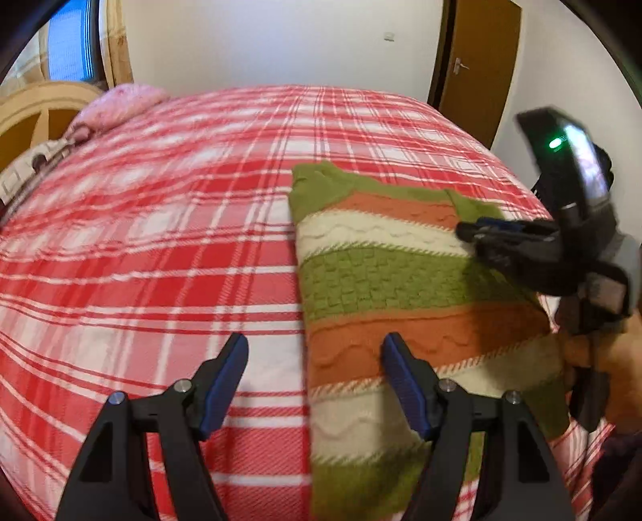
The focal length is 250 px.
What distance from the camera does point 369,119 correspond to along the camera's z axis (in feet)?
1.766

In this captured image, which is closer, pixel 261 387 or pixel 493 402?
pixel 493 402

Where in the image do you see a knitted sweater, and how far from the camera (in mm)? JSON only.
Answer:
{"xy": [381, 281], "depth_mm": 150}

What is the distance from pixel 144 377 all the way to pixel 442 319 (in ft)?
0.708

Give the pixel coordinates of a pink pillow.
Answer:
[120,104]

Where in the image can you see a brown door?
(478, 60)

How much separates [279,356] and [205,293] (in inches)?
3.34

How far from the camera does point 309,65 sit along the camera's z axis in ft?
4.762

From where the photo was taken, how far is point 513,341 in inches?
5.05

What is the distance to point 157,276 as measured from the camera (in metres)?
0.204

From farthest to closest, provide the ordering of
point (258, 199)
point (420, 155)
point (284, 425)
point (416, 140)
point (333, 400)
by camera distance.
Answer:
point (416, 140)
point (420, 155)
point (258, 199)
point (284, 425)
point (333, 400)

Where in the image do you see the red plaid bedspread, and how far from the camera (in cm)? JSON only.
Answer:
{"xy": [161, 241], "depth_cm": 23.5}

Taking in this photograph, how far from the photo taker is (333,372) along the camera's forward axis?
0.119 meters

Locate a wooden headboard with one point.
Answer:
[40, 104]

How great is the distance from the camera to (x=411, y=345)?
0.407 feet

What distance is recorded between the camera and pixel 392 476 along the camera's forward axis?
3.38 inches

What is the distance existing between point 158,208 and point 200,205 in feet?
0.225

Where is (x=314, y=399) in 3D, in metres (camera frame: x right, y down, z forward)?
(0.001, 0.069, 0.121)

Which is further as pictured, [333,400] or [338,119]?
[338,119]

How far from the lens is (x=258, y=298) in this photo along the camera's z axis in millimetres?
194

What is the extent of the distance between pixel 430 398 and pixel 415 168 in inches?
15.02

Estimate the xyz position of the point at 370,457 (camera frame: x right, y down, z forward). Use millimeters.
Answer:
(28, 90, 93)
